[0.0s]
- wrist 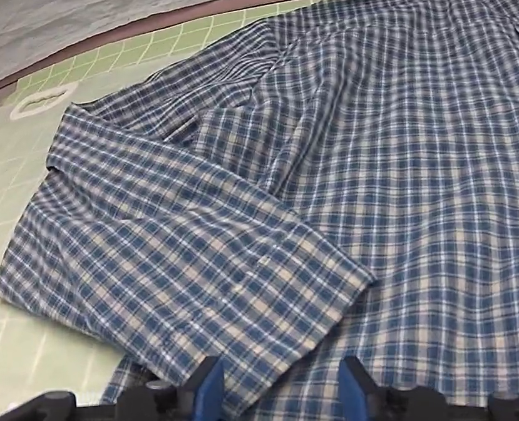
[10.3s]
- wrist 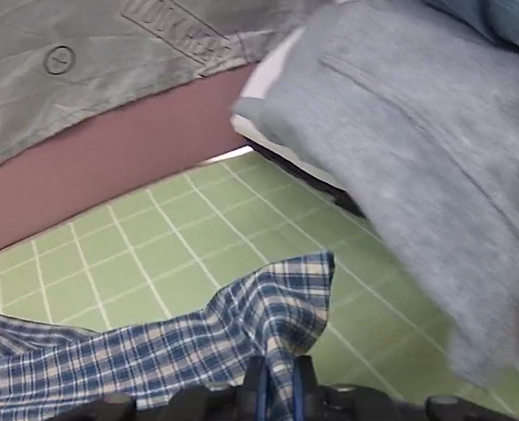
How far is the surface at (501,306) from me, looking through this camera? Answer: 12.5 cm.
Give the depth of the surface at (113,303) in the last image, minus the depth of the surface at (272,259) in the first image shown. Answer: 9.8 cm.
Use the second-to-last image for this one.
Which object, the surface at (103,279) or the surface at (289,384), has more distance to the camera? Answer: The surface at (103,279).
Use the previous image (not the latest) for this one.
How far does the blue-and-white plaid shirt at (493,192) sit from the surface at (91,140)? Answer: 25.3 cm.
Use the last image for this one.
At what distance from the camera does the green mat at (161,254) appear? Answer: 33.9 cm.
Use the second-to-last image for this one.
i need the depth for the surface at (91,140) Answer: 30.9 cm.
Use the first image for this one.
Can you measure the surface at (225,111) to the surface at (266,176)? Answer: 5.4 cm.
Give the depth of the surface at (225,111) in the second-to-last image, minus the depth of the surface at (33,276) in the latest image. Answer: -5.9 cm.
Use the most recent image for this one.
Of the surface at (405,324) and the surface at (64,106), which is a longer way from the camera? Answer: The surface at (64,106).
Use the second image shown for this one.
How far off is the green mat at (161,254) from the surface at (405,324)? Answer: 18.0 cm.
